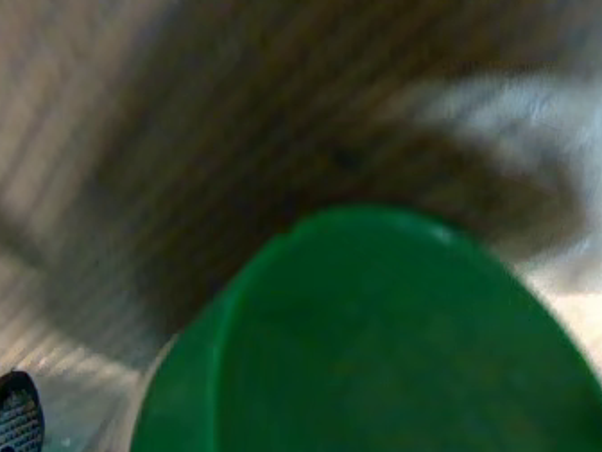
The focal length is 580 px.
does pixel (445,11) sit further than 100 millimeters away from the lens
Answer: no
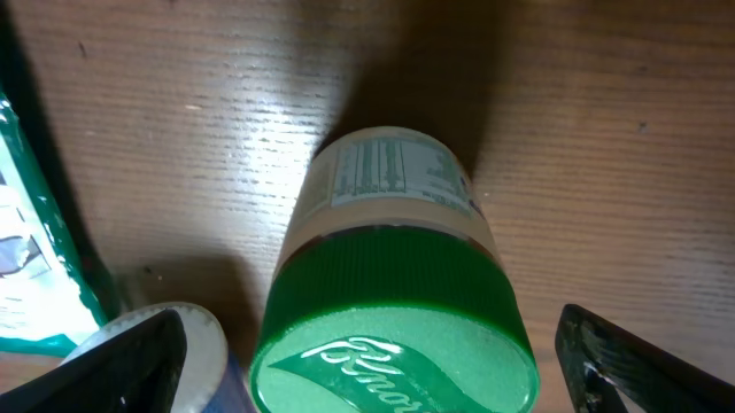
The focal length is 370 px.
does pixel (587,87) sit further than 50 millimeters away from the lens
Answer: yes
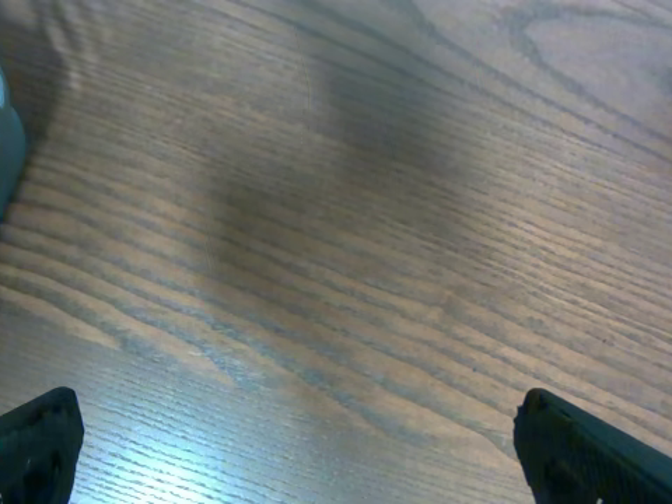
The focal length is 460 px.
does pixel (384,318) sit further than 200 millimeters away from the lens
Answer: yes
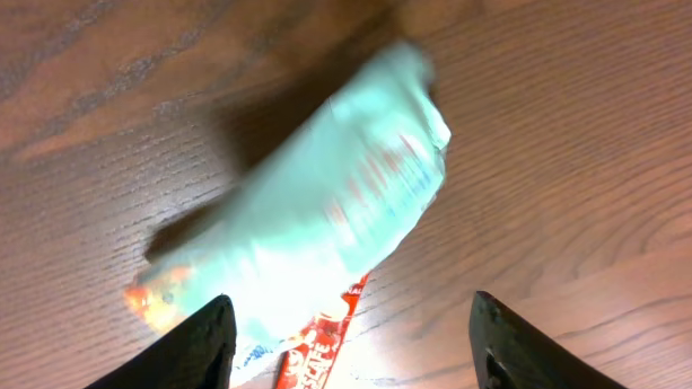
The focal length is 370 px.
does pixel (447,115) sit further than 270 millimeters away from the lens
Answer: no
